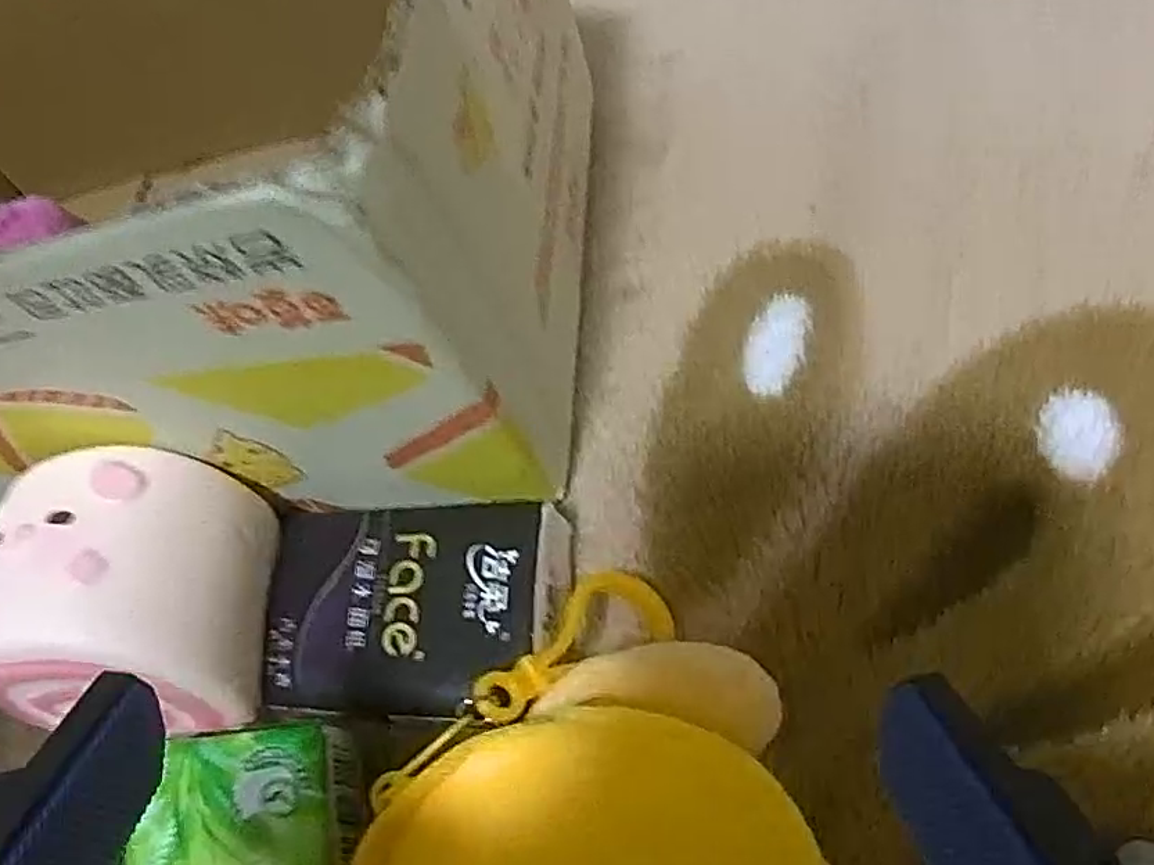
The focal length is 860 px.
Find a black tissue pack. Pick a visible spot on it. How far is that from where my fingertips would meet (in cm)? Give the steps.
Where the fingertips would meet: at (527, 670), depth ≈ 12.9 cm
Black tissue pack: at (409, 625), depth ≈ 16.8 cm
Ahead = object depth - fingertip depth = 16.8 - 12.9 = 3.9 cm
Right of the fingertips ≈ -2.3 cm
Down from the fingertips ≈ 0.2 cm
Total distance = √(ahead² + right² + down²) = √(3.9² + (-2.3)² + 0.2²) = 4.5 cm
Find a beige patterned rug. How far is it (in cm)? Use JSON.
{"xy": [1150, 237], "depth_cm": 17.2}
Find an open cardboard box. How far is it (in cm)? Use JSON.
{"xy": [194, 334], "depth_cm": 13.3}
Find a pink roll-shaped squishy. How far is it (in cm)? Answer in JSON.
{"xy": [125, 612], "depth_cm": 15.0}
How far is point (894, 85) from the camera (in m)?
0.221
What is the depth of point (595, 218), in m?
0.229
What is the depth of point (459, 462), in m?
0.171
